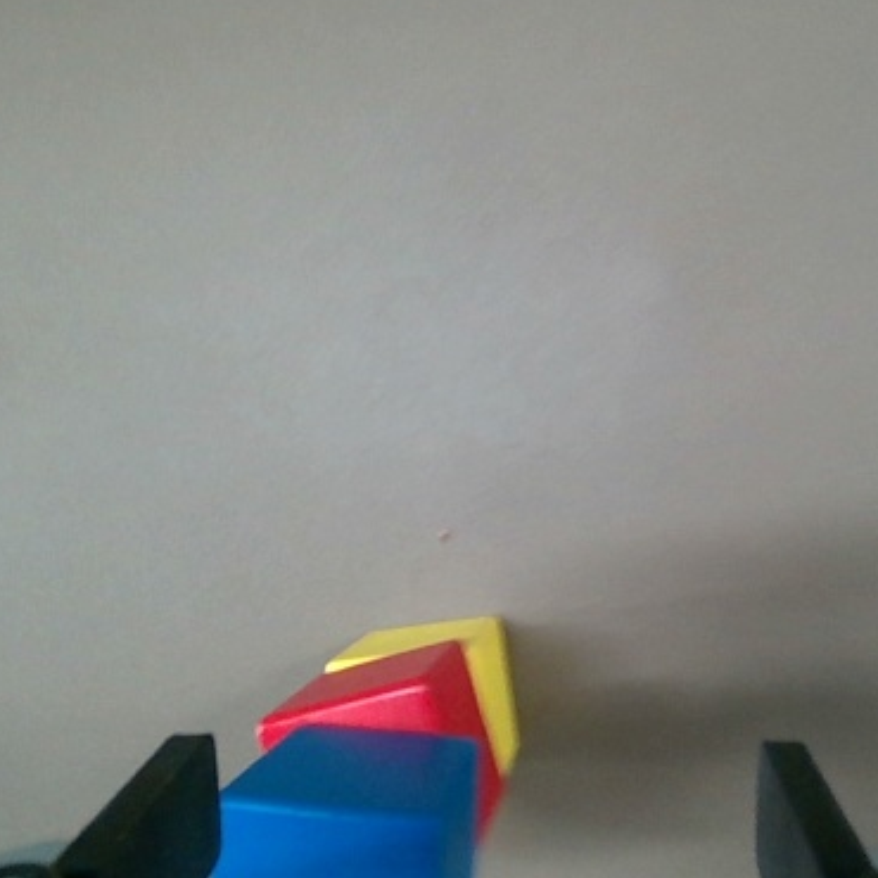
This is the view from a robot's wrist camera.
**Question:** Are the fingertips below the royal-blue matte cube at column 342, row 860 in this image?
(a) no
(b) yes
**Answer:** (a) no

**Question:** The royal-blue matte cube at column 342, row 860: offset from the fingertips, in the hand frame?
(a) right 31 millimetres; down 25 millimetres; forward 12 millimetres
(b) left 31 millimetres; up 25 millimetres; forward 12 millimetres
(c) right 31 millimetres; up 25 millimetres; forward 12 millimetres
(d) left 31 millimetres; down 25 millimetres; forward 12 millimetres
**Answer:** (d) left 31 millimetres; down 25 millimetres; forward 12 millimetres

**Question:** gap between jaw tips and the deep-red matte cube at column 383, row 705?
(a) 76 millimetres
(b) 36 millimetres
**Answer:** (a) 76 millimetres

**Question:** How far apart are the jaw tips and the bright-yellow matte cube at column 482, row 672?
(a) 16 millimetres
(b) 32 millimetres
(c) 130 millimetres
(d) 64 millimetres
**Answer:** (c) 130 millimetres

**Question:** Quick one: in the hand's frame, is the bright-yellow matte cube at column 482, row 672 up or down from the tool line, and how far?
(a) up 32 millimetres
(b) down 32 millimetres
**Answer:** (b) down 32 millimetres

